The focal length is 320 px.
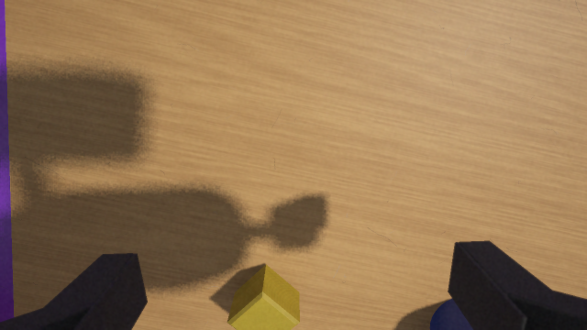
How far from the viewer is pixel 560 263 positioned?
169mm

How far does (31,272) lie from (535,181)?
0.261 meters

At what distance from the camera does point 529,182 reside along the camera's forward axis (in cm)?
15.7

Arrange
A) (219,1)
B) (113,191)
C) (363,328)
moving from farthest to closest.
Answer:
(363,328)
(113,191)
(219,1)

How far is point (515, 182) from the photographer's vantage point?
157 mm

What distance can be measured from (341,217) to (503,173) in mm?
80

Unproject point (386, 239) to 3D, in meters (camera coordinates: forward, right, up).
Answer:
(0.165, 0.048, -0.038)

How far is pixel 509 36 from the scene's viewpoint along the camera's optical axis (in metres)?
0.138

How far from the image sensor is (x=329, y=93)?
0.144 meters

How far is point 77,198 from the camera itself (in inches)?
6.26

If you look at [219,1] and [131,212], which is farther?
[131,212]

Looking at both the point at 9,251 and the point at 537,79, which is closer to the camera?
the point at 537,79

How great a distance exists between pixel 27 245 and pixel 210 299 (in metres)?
0.098

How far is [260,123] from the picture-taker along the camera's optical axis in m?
0.148

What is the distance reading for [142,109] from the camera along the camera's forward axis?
147 mm

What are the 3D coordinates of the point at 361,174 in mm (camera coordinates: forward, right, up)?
(155, 33, -5)

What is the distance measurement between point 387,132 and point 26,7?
0.164 meters

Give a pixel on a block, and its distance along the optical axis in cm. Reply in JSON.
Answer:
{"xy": [265, 303], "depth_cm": 14.8}
